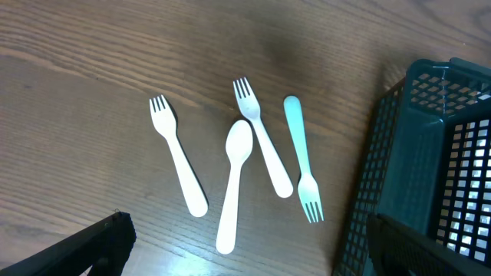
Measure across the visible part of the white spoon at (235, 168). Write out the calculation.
Real size ≈ 16.3 cm
Endpoints: (225, 254), (242, 120)
Size in pixels = sqrt((242 - 225)^2 + (254 - 120)^2) = 135 px
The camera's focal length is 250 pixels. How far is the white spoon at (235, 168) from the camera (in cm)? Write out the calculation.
Distance from the camera = focal length * real size / size in pixels = 250 * 16.3 / 135 = 30.2 cm
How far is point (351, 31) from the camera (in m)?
0.355
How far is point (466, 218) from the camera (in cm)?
27.3
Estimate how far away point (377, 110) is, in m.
0.323
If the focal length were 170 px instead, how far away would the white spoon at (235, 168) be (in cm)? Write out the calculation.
Distance from the camera = focal length * real size / size in pixels = 170 * 16.3 / 135 = 20.5 cm
